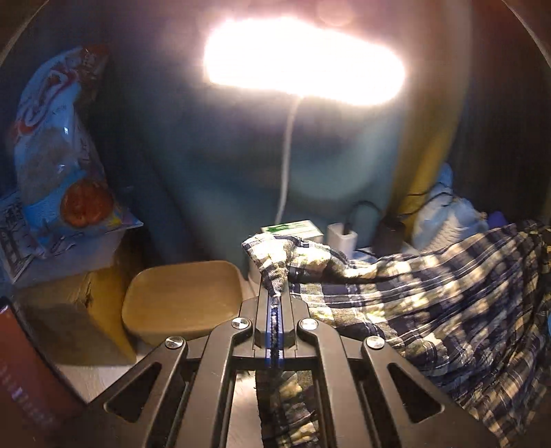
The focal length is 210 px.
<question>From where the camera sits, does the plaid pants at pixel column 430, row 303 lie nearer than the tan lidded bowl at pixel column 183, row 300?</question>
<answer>Yes.</answer>
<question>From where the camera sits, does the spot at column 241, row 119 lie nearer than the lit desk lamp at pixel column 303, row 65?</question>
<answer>No.</answer>
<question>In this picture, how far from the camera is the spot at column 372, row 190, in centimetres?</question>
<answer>30.6 centimetres.</answer>
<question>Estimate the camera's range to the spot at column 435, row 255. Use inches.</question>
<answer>6.2 inches.</answer>
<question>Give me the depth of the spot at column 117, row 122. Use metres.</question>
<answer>0.193 metres.</answer>
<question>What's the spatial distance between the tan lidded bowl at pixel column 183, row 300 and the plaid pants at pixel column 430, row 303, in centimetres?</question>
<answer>25.2 centimetres.</answer>
